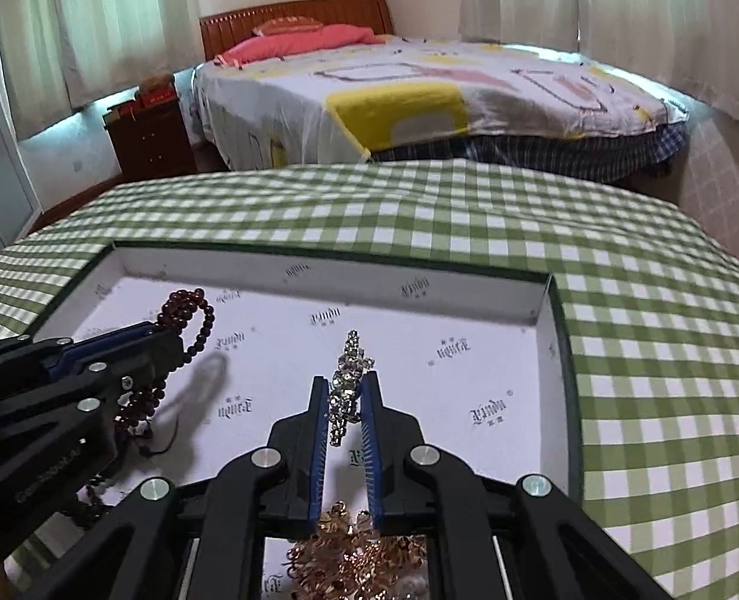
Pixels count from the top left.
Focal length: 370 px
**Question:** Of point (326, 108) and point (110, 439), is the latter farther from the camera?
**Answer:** No

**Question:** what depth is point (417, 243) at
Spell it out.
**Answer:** Twenty-six centimetres

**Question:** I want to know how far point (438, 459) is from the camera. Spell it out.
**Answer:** Seven centimetres

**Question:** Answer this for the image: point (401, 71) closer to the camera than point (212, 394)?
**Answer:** No

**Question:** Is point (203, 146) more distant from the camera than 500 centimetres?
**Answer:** No

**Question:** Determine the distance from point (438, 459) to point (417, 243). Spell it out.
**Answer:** Twenty-one centimetres

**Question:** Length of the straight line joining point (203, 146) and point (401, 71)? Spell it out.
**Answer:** One hundred ninety-four centimetres

